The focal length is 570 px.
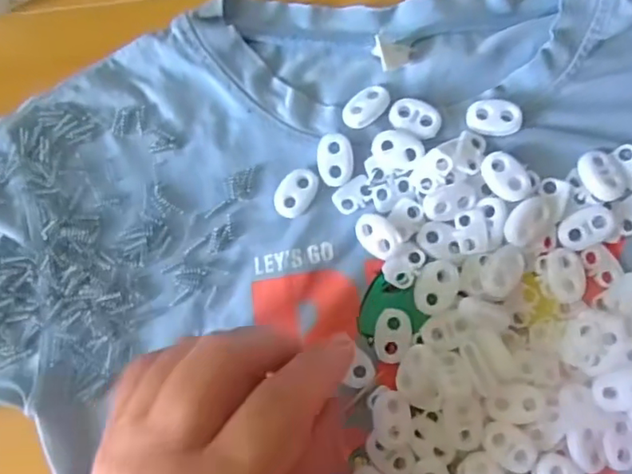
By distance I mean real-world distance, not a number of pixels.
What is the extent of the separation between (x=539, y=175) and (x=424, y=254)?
58mm

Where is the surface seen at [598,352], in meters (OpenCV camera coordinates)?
(0.110, 0.045, 0.224)

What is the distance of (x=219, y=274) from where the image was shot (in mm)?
248

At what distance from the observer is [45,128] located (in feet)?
0.844

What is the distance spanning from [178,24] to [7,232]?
12.0cm

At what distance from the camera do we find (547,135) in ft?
0.795

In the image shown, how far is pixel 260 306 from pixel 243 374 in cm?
6.2

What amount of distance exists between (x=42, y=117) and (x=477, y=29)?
7.77 inches

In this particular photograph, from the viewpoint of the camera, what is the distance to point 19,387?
0.239 meters

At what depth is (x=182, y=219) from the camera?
0.822 ft

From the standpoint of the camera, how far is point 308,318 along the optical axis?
242 millimetres

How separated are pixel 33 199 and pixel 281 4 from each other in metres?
0.142

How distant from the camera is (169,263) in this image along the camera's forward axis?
0.250 meters

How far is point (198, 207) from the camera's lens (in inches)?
9.89

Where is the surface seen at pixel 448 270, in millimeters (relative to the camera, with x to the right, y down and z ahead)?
(54, 14, 234)

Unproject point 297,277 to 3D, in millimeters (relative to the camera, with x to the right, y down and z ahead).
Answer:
(-8, 17, 245)

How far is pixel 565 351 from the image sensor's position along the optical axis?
0.228 meters

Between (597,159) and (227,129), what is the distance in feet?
0.518
